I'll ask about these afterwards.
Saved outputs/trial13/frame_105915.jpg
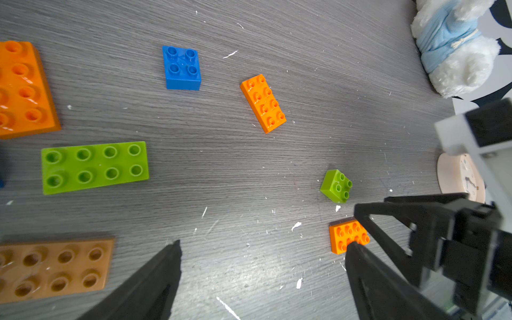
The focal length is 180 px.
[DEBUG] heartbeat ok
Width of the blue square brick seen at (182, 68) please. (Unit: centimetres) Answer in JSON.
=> {"answer_cm": 3.2}
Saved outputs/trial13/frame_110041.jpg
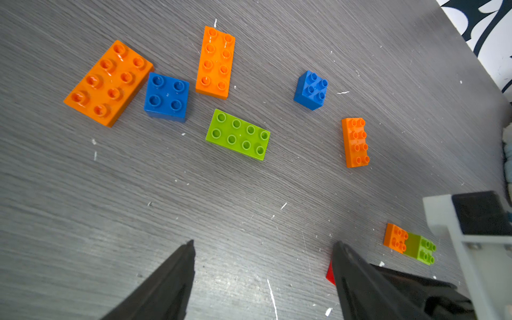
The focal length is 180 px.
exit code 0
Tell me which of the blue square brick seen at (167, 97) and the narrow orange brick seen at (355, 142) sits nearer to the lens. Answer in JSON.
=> {"answer": "blue square brick"}
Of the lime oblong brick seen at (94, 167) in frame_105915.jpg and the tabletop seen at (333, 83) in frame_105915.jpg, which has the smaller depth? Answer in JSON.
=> {"answer": "lime oblong brick"}
